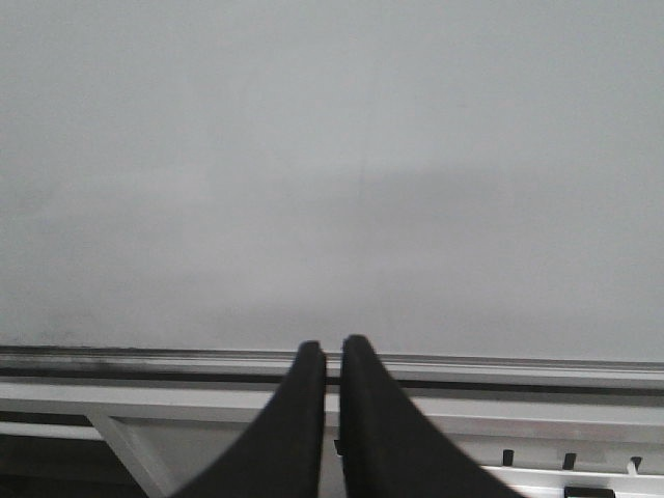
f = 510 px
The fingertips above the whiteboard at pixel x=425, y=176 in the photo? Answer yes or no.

No.

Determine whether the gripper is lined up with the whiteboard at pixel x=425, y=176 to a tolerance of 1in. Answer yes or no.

No.

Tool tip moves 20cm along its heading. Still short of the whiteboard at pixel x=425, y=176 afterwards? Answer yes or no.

No.

